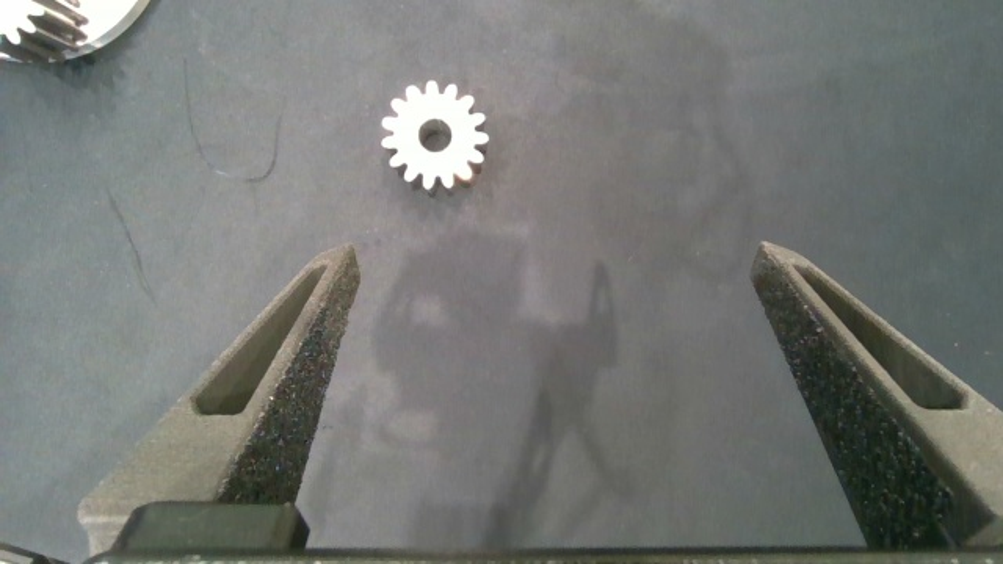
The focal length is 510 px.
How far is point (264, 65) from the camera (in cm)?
25.7
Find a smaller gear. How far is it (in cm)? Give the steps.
Location: (436, 138)
Endpoints: (426, 86), (443, 184)
Apparent size = √((443 - 426)² + (184 - 86)²) = 99 px
Real size ≈ 4.6 cm
Depth = focal length · real size / apparent size = 510 · 4.6 / 99 = 23.7 cm
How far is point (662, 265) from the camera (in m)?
0.28
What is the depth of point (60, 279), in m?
0.26
